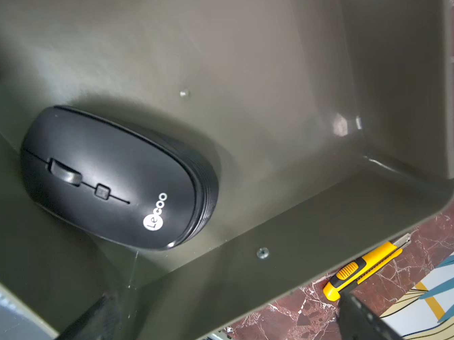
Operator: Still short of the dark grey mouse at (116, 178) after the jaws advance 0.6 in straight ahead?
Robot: Yes.
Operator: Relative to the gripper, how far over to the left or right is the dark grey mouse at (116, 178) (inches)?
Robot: Maybe 2.1 in left.
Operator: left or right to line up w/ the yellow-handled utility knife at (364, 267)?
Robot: right
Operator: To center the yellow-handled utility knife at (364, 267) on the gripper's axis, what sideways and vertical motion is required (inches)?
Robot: Move the gripper 8.4 in right and 7.5 in down.
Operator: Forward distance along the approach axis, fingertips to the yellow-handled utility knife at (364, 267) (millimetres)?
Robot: 199 mm forward.
